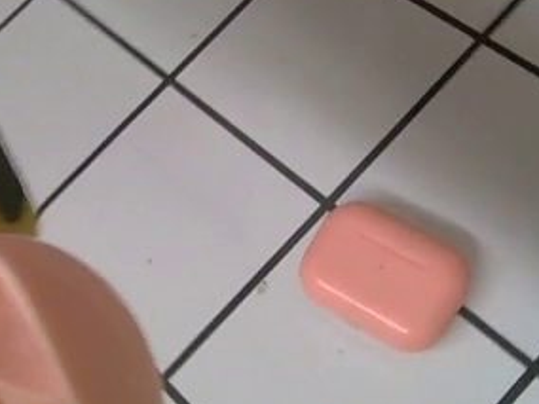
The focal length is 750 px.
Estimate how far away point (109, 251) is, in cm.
33.3
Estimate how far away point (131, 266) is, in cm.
32.7
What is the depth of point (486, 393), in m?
0.271
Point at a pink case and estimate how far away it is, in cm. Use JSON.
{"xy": [374, 270], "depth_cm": 27.9}
